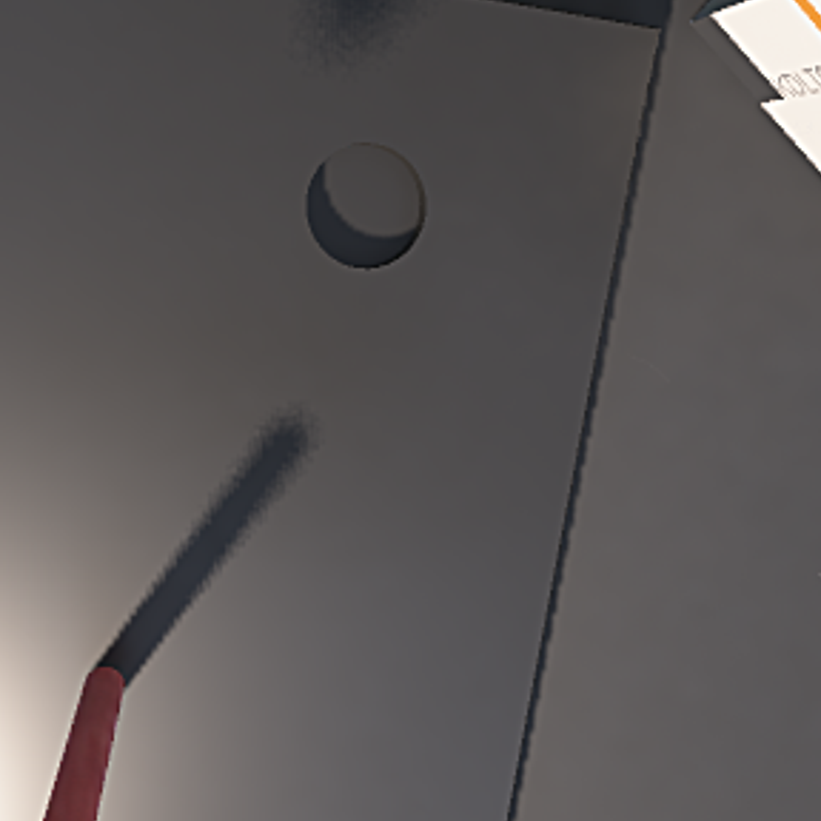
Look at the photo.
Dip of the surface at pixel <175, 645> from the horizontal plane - 0 deg
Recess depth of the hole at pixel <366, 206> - 8 millimetres
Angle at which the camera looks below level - 77 deg
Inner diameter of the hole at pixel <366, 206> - 23 millimetres
